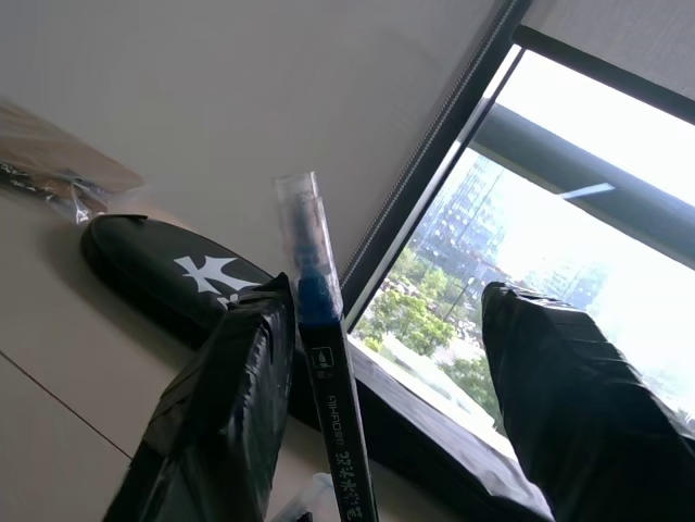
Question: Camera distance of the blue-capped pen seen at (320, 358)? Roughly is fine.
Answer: 97 mm.

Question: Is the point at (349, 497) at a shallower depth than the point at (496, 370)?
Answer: no

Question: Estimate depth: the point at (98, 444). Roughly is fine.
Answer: Somewhere near 204 mm.

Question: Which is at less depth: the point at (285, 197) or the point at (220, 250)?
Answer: The point at (285, 197).

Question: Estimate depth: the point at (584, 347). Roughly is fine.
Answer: The point at (584, 347) sits about 66 mm away.

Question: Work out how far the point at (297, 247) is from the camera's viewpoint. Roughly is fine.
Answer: I'd estimate 93 mm.

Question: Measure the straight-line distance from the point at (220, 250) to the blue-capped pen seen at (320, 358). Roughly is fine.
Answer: Just about 408 mm.

